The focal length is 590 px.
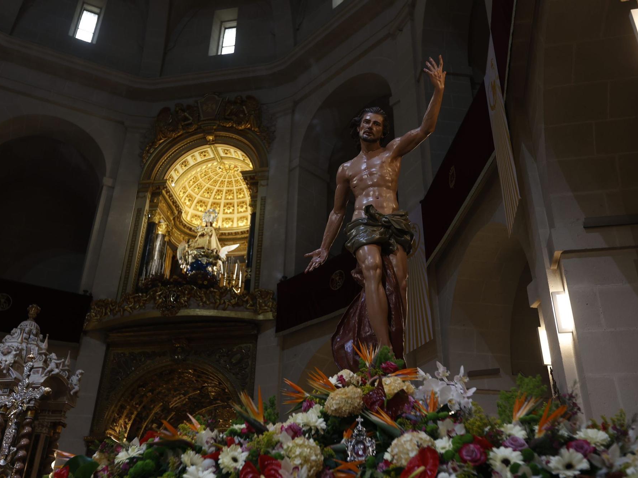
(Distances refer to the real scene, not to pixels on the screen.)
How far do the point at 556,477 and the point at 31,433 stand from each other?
6.36m

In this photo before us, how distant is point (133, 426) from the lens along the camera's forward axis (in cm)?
1128

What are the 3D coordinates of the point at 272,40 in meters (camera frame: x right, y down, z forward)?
(-1.15, -4.85, 14.34)

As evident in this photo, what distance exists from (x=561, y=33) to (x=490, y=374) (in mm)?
4195

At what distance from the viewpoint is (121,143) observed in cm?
1339

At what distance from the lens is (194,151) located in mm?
13348

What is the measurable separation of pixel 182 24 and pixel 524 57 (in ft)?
39.7

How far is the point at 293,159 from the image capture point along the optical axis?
40.9 ft

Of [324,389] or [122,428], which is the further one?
[122,428]

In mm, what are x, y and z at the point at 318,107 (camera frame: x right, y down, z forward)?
(-17, -2802, 12478)

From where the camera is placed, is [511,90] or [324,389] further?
[511,90]

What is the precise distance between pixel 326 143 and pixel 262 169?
1.54 m

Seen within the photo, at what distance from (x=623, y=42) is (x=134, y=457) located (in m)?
4.51

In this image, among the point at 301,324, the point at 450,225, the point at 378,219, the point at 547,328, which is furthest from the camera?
the point at 301,324

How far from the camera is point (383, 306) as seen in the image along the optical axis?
11.5 feet

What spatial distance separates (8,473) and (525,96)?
631cm

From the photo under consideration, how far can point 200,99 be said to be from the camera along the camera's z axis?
13.6 meters

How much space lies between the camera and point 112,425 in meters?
10.6

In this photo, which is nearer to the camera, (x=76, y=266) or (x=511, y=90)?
(x=511, y=90)

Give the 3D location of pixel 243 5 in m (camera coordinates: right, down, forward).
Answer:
(-1.96, -6.05, 15.14)

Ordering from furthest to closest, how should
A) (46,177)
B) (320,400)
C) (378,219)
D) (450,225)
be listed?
(46,177)
(450,225)
(378,219)
(320,400)

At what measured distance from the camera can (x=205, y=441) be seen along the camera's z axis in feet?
6.89

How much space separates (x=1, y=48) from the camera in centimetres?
1255
